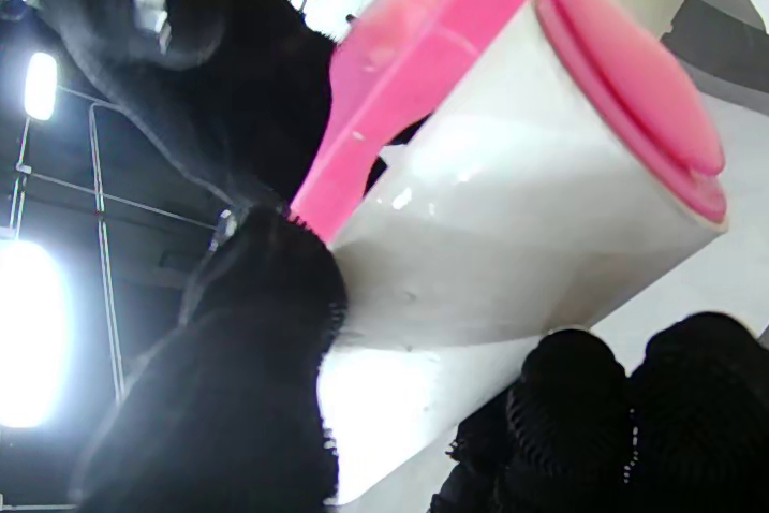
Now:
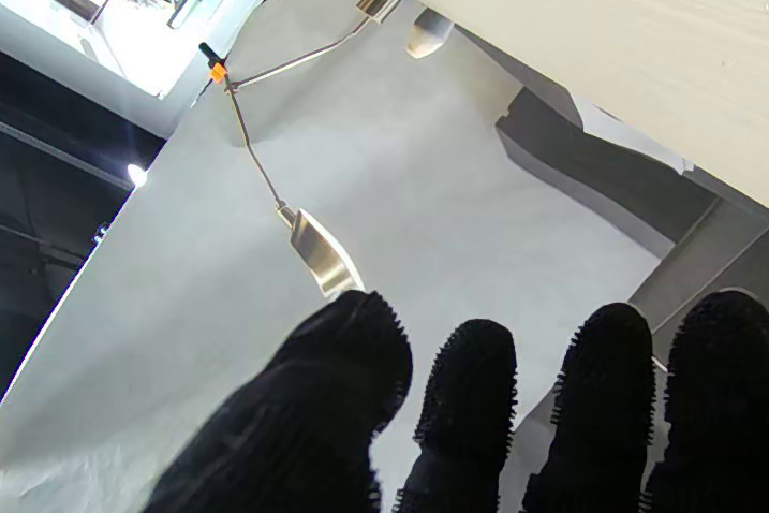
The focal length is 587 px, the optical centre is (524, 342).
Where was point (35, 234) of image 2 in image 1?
[219, 225]
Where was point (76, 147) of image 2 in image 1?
hidden
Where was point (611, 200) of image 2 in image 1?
out of view
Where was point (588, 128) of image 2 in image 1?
out of view
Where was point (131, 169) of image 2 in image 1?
hidden
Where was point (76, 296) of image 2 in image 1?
hidden
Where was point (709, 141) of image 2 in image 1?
out of view
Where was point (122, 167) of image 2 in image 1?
hidden
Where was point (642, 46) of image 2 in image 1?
out of view
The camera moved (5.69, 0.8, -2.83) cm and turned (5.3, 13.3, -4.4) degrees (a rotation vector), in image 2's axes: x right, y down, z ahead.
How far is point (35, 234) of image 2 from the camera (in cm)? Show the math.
Same point in image 1: (219, 225)
Lens distortion: small
Corrected for the turn = (219, 225) rotated by (-5.3, -13.3, 4.4) degrees = (36, 234)
Shift in x = 36 − 35 = 1 px, too small to triangulate
Depth by eye ≈ 431.6 cm
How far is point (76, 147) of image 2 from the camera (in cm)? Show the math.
Same point in image 1: hidden, so can't triangulate
Depth by eye ≈ 500.8 cm
